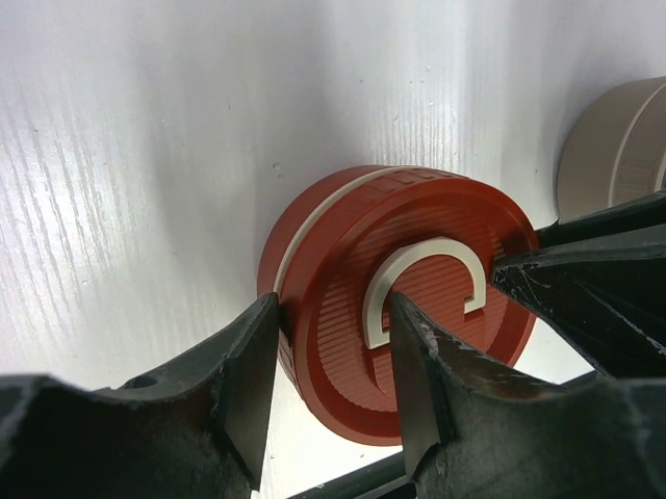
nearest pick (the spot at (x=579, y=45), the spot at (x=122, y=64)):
spot at (x=122, y=64)
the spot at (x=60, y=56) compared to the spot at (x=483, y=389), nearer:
spot at (x=483, y=389)
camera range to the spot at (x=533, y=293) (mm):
157
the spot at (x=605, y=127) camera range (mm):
230
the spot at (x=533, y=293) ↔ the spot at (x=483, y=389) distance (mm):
106
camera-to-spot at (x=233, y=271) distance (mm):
188
